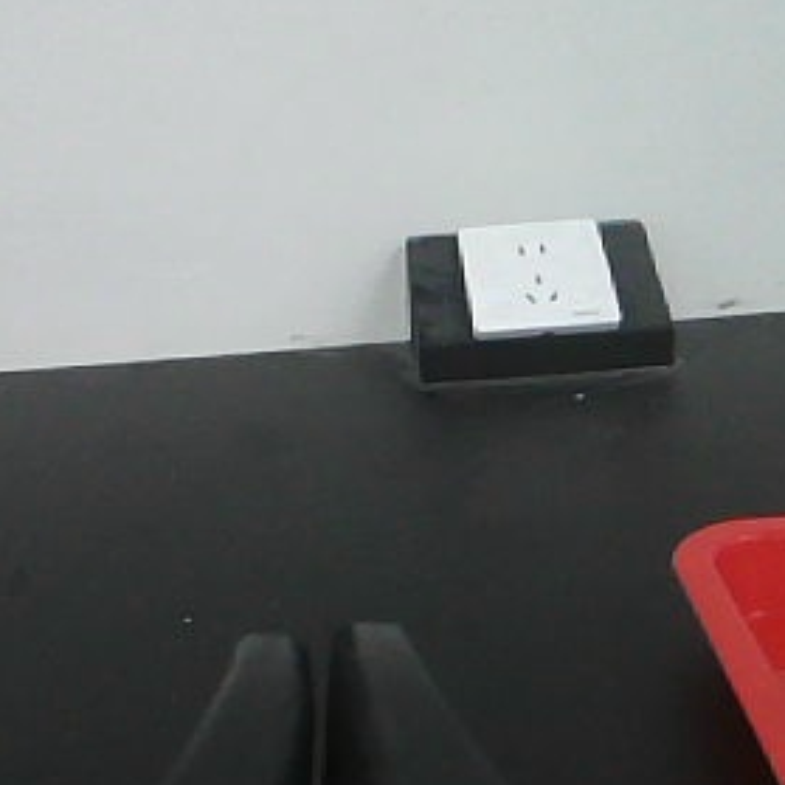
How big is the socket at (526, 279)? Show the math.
True span ≈ 8.7 cm
Edges: (466, 285), (612, 272)
Span in pixels = √((612 - 466)² + (285 - 272)²) = 147 px
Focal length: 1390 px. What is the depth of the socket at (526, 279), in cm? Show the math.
Depth = focal length · true span / span in pixels = 1390 · 8.7 / 147 = 82.3 cm
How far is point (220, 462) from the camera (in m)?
0.72
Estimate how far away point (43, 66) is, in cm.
84.4
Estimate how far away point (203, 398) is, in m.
0.82
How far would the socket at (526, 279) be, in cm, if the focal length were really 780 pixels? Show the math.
Depth = focal length · true span / span in pixels = 780 · 8.7 / 147 = 46.2 cm
